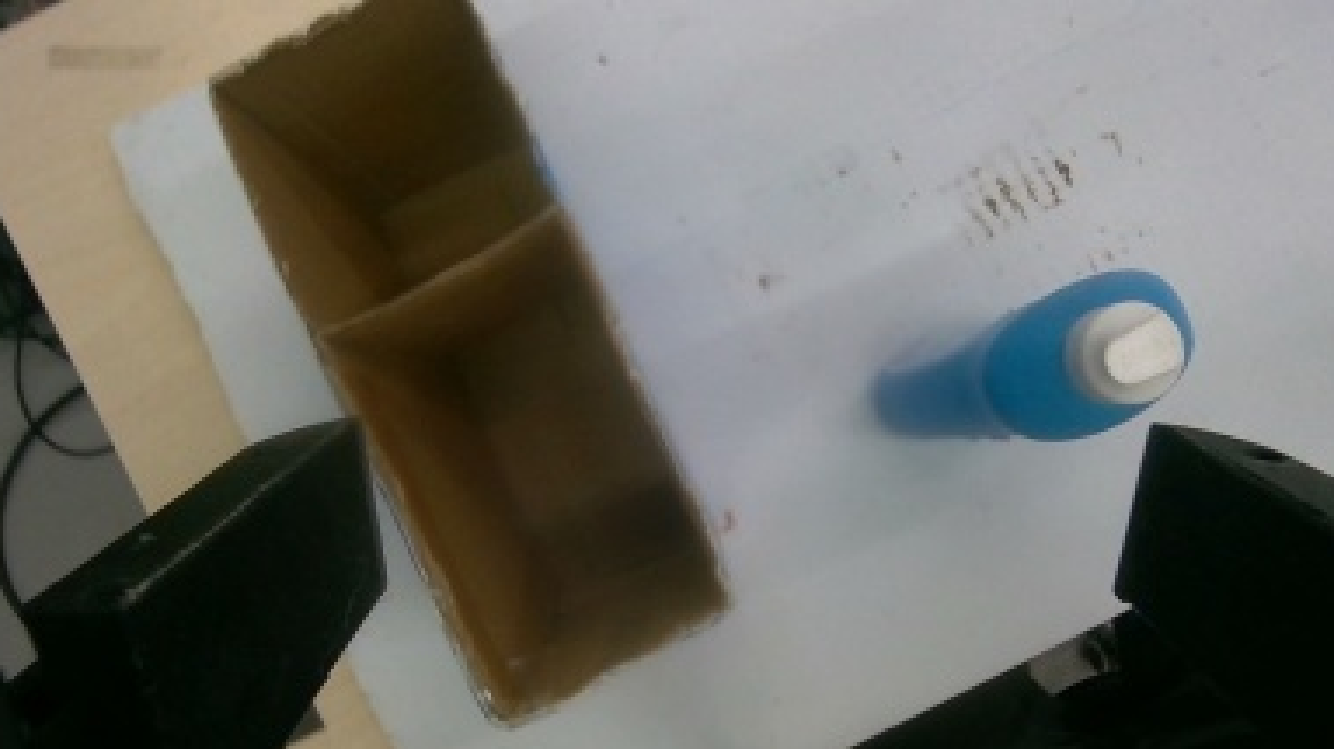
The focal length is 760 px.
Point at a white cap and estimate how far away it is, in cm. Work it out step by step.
Position in the image: (1126, 339)
Edges: (1120, 306), (1134, 402)
Apparent size = √((1134 − 1120)² + (402 − 306)²) = 97 px
Physical size ≈ 3.1 cm
Depth = focal length × physical size ÷ apparent size = 760 × 3.1 ÷ 97 = 24.3 cm
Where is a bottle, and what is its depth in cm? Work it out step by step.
Position in the image: (1071, 367)
Edges: (1011, 316), (1067, 436)
Apparent size = √((1067 − 1011)² + (436 − 316)²) = 132 px
Physical size ≈ 4.6 cm
Depth = focal length × physical size ÷ apparent size = 760 × 4.6 ÷ 132 = 26.5 cm
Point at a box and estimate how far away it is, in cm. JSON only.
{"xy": [419, 231], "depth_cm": 41.9}
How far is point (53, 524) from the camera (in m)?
1.082
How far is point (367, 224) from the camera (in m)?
0.391
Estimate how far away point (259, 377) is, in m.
0.432
